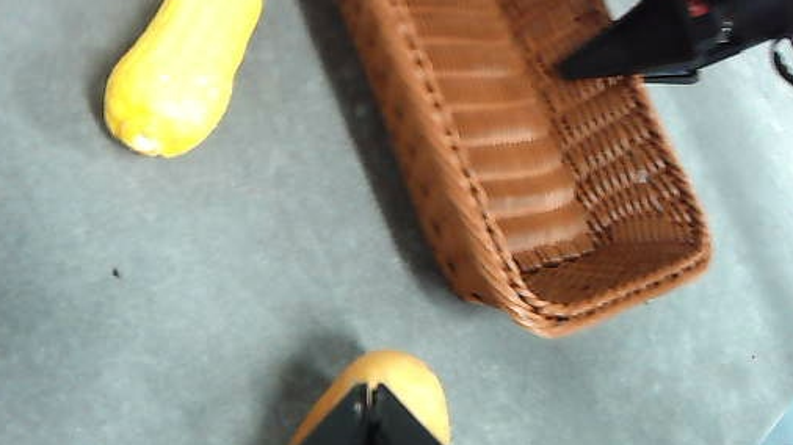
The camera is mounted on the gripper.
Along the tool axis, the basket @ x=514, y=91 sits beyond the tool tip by 34.9 cm.
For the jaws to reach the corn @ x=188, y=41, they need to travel 7.3 cm left, 5.5 cm up and 18.9 cm forward.
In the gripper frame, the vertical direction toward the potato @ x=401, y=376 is down.
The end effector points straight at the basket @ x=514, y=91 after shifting 9.3 cm right and 1.6 cm up.
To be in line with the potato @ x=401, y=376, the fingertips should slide 1.3 cm right.
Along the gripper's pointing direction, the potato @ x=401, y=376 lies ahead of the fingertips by 12.8 cm.
